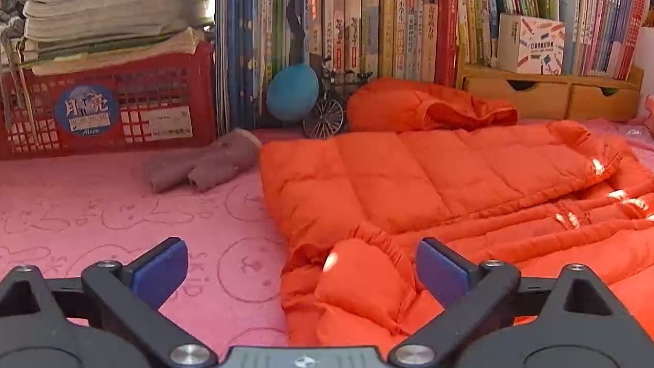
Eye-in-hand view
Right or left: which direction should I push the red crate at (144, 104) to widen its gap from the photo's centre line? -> Left
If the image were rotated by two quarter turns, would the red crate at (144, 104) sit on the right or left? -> Right
